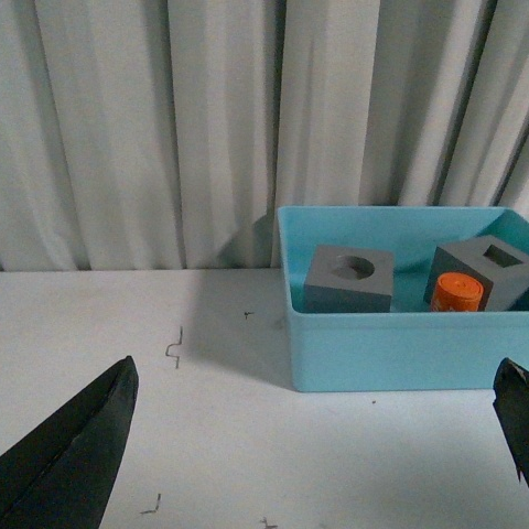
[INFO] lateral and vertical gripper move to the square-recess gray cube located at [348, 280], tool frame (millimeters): 74 to the right and 160 down
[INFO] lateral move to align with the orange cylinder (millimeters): 188 to the right
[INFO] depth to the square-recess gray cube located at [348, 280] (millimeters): 442
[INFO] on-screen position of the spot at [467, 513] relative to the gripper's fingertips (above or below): below
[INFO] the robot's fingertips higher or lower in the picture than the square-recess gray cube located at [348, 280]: lower
